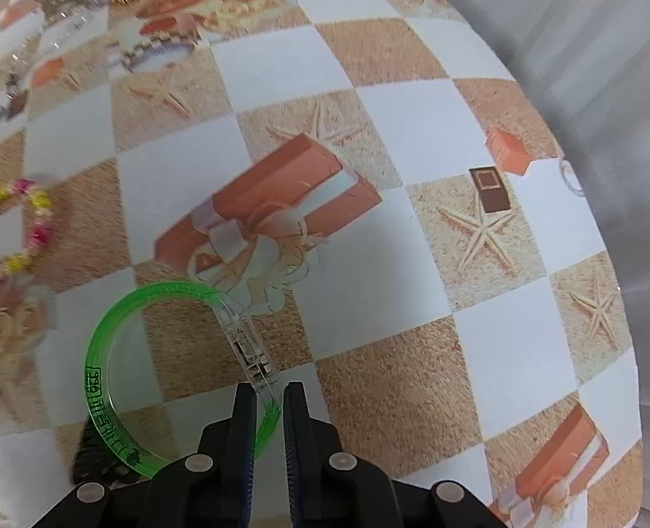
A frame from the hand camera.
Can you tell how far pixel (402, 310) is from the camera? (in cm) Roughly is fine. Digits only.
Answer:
15
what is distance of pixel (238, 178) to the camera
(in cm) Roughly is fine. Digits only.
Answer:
16
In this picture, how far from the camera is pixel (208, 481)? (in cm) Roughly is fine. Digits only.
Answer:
6
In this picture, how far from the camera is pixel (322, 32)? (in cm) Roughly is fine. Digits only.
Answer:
19
